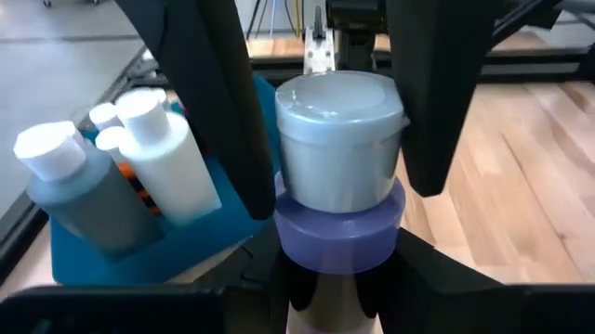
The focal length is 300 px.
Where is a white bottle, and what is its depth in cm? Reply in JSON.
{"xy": [160, 151], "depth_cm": 20.2}
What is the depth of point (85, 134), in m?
0.321
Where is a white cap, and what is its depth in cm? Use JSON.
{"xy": [46, 148], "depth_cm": 16.7}
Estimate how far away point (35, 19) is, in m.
2.951
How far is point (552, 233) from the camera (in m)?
0.293
